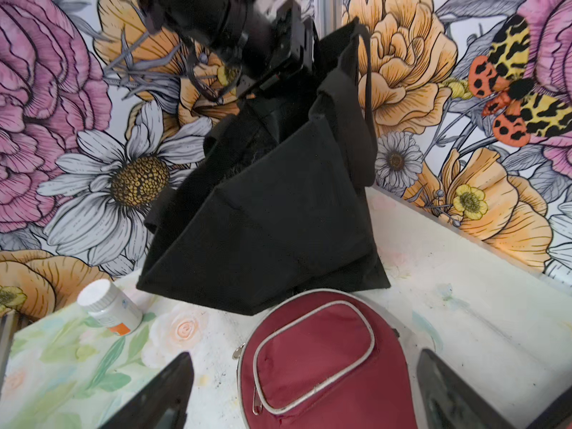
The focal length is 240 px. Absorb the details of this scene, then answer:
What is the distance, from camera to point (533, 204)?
34.5 centimetres

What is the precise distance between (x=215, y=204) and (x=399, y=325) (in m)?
0.29

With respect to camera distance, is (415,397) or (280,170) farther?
(415,397)

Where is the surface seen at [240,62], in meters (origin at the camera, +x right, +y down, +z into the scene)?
(-0.045, -0.143, 0.254)

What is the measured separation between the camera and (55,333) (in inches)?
15.50

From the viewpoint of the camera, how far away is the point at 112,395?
0.32 metres

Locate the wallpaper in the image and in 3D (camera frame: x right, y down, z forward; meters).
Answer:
(485,111), at (0.310, -0.148, 0.356)

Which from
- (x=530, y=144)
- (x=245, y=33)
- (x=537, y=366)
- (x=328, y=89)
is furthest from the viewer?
(x=530, y=144)

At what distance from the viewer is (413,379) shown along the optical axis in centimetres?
26.9

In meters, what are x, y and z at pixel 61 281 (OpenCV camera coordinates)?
(-0.395, 0.112, 0.450)

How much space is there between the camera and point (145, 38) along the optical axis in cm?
37.1

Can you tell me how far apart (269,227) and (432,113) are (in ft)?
1.27

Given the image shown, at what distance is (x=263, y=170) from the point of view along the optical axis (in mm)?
191

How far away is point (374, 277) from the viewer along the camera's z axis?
1.140 feet

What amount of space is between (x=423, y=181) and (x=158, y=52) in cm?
52.0

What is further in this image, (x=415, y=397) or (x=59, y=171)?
(x=59, y=171)

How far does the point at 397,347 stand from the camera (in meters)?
0.26

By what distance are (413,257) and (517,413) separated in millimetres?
211
